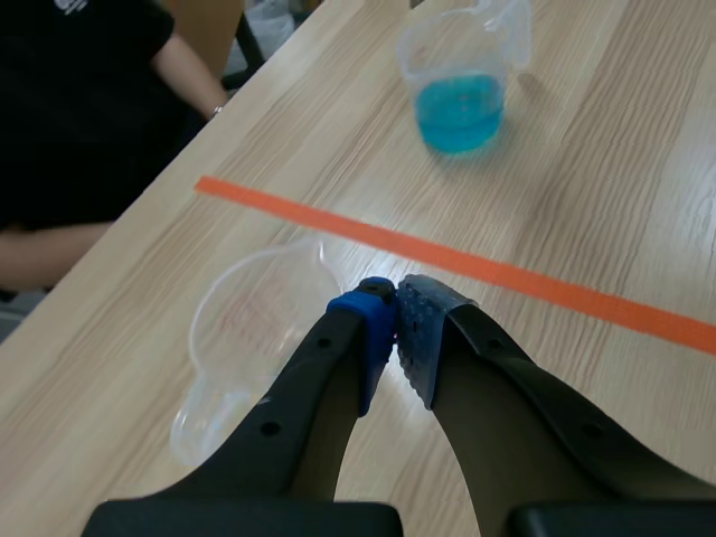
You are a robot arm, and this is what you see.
Range to pixel (271, 264)? A rough figure will do.
27 centimetres
How far off is pixel (393, 140) from pixel (440, 46)? A rough figure will do.
9 centimetres
What depth does the camera see pixel (642, 92) at? A rough figure will do.
38 centimetres
Which is nearer to us in this shot, pixel (303, 68) or pixel (393, 140)?
pixel (393, 140)
